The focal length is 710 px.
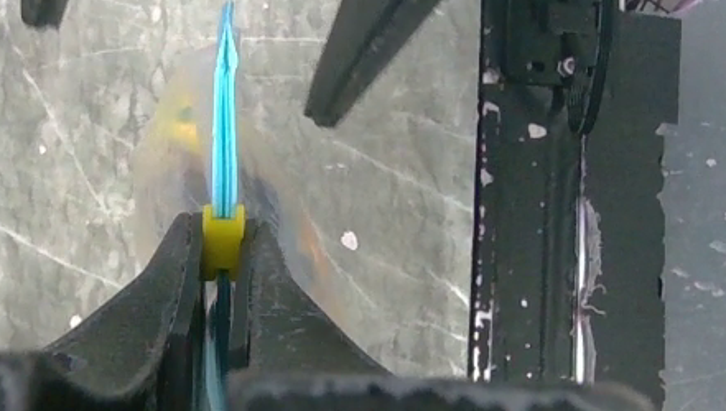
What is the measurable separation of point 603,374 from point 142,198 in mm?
284

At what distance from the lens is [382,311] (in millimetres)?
419

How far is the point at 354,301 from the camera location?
416 mm

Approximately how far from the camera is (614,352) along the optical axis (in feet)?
1.456

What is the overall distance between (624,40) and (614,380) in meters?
0.202

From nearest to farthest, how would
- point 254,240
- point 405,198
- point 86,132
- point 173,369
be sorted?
point 173,369
point 254,240
point 86,132
point 405,198

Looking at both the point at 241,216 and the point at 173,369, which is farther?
the point at 241,216

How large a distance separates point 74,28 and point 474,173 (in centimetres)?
24.9

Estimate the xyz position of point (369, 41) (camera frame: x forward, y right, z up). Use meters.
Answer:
(0.138, 0.001, 0.032)

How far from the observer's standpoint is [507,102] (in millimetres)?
438

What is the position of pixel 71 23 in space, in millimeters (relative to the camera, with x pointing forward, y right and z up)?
(382, -167, 104)

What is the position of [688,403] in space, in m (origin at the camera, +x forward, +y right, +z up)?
(0.455, 0.188, -0.115)

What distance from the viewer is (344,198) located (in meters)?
0.415

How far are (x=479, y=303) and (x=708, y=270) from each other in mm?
142

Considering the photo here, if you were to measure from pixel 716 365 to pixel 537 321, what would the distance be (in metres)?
0.112

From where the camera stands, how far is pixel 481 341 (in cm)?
43.1

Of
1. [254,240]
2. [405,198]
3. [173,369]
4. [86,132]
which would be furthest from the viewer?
[405,198]

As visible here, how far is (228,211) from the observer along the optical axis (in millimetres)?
132

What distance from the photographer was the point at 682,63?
460 millimetres

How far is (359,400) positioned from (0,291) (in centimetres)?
39.4

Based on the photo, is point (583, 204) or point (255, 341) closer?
point (255, 341)

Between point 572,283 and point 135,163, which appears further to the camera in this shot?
point 572,283

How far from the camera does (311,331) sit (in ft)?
0.290
